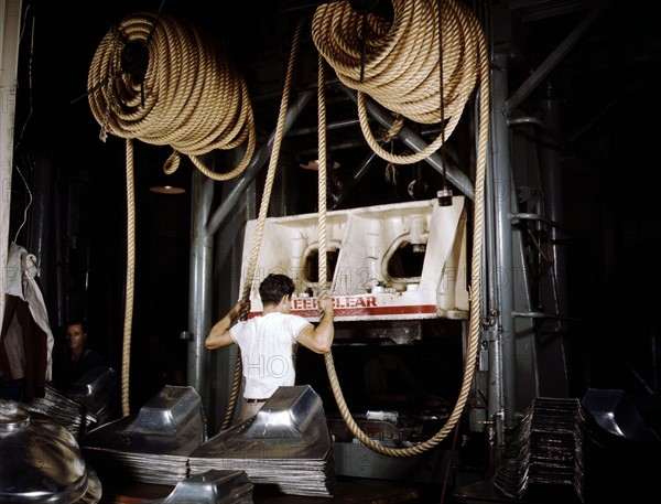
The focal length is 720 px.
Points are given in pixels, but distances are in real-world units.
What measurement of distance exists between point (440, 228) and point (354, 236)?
28.4 inches

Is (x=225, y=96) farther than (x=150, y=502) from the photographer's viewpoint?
Yes

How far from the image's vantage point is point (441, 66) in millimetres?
4277

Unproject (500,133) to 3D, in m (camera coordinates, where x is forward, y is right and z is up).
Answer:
(4.91, 1.17, 0.81)

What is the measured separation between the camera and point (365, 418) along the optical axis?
5.41 meters

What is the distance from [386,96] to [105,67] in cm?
226

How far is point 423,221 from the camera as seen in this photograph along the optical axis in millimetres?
5227

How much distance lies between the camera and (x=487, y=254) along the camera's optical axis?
484 centimetres

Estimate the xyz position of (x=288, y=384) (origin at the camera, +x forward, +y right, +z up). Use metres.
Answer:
(4.65, -0.28, -0.86)

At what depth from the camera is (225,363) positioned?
20.6ft

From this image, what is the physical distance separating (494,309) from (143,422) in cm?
229

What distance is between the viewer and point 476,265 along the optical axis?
173 inches

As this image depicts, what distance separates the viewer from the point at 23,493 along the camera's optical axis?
2701 mm

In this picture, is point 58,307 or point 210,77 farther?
point 58,307

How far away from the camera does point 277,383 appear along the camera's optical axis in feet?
15.3

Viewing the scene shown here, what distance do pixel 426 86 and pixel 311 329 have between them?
69.5 inches

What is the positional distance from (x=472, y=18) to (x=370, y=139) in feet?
3.39

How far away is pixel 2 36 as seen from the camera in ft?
10.8

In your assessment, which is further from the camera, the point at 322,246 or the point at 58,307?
the point at 58,307

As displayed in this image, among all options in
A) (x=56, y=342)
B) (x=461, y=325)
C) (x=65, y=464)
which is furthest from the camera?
(x=56, y=342)

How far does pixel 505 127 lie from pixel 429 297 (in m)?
1.29

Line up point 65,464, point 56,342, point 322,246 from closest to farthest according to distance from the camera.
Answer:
1. point 65,464
2. point 322,246
3. point 56,342

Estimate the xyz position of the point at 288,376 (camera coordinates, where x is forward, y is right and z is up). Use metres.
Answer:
(4.64, -0.27, -0.81)
